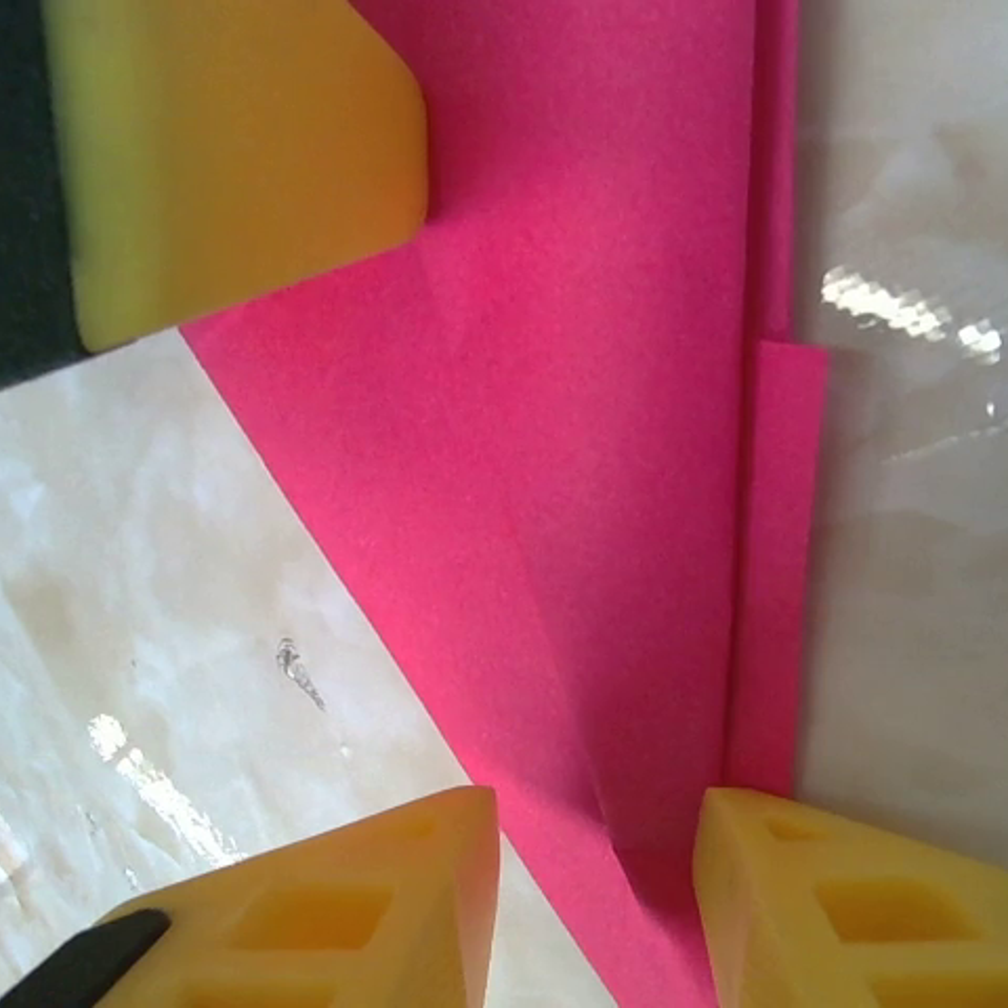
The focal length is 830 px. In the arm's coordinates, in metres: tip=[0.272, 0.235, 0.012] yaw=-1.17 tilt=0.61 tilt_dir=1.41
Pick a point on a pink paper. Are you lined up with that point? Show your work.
Pink paper: pixel (500, 414)
Going straight down, the gripper lands at: (629, 805)
Offset right in the image ≈ -0.015 m
Offset up in the image ≈ 0.046 m
Image right, in the arm's axes = (cos(yaw), sin(yaw)) = (cos(-1.17), sin(-1.17)) = (0.390, -0.921)
Image up, in the arm's axes = (-sin(yaw), cos(yaw)) = (0.921, 0.390)
Move = offset right × image right + offset up × image up = -0.015 × (0.390, -0.921) + 0.046 × (0.921, 0.390) = (0.037, 0.032) m
New position = tip + move = (0.272, 0.235) + (0.037, 0.032) = (0.309, 0.267) m
Distance to move = √(0.037² + 0.032²) = 0.049 m
Lined up (within 0.02 m)? 0.049 ≥ 0.02, so no
